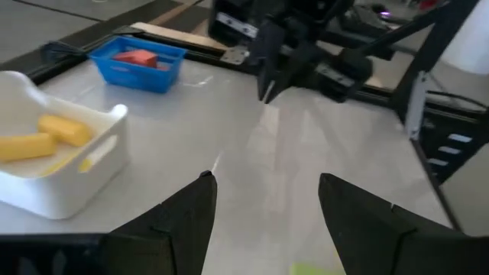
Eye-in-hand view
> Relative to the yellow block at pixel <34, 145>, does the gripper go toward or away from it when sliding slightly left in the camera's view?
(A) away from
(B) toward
B
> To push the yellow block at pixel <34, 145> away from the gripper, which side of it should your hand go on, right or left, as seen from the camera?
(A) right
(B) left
A
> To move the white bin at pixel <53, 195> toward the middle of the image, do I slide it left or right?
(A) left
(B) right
B
